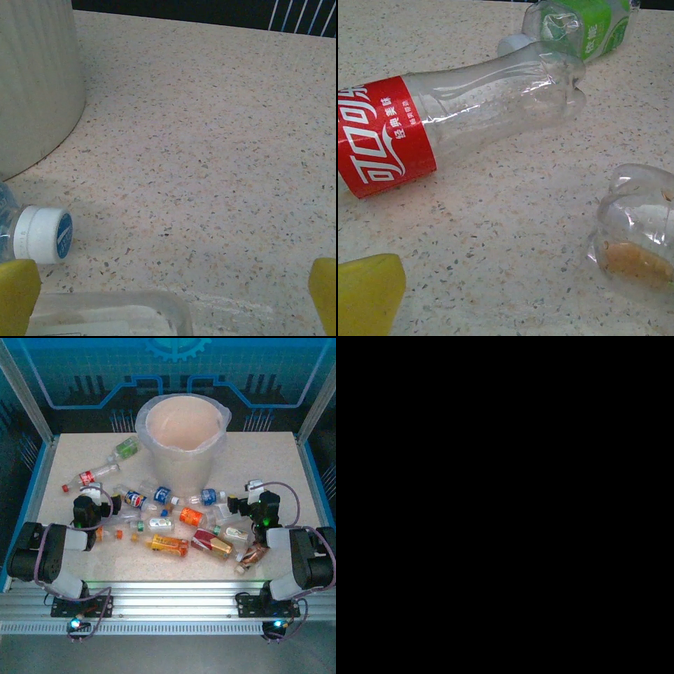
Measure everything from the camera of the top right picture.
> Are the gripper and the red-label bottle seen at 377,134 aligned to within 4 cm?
No
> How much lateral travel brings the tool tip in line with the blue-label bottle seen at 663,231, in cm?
Right 4.9 cm
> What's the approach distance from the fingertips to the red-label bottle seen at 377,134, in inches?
2.9 in
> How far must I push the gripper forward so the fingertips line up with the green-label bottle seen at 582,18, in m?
0.222 m
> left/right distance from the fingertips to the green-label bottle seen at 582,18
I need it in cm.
Right 2.5 cm
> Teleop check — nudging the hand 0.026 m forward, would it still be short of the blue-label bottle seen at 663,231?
Yes
